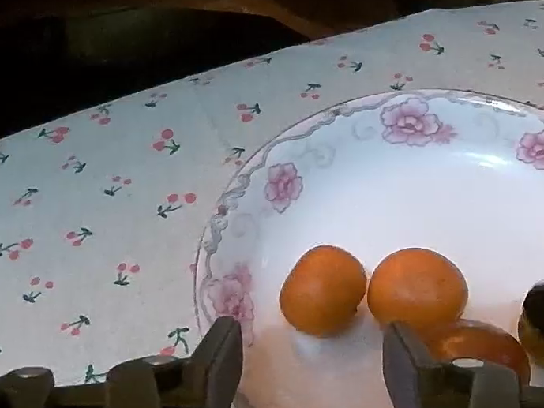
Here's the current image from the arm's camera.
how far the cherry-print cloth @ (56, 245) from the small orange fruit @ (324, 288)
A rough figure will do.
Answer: 13 cm
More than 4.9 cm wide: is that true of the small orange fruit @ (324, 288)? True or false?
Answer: false
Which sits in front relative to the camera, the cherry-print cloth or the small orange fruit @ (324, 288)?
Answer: the small orange fruit
